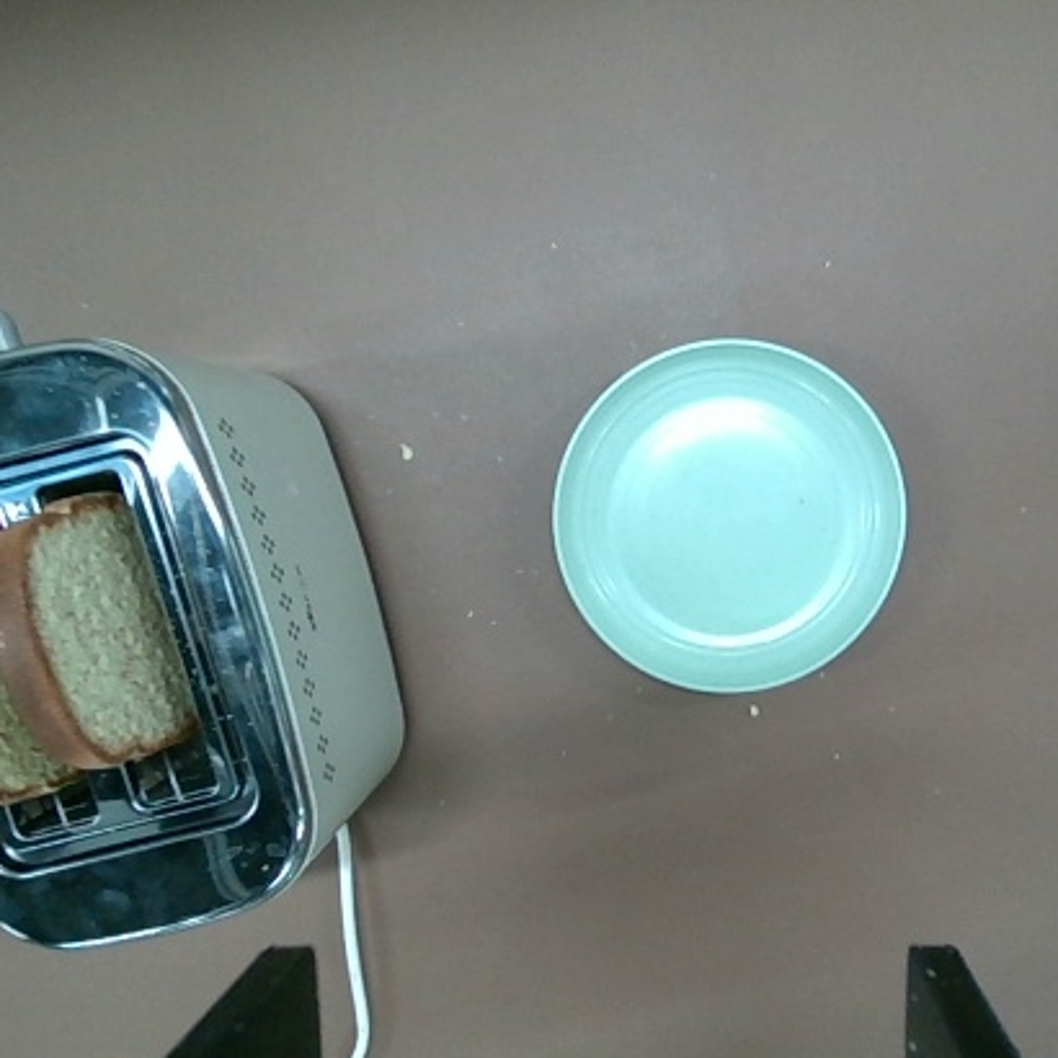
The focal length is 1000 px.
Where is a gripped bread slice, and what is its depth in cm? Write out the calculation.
Pixel: (89, 656)
Opposite edges: (41, 515), (123, 762)
Size in the image = √((123 − 41)² + (762 − 515)²) = 260 px
Actual size ≈ 10.0 cm
Distance from the camera = focal length × actual size / size in the image = 1000 × 10.0 / 260 = 38.5 cm
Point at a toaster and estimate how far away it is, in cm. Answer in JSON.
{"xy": [192, 834], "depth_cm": 41.8}
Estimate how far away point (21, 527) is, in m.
0.373
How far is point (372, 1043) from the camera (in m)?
0.623
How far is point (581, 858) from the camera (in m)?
0.611
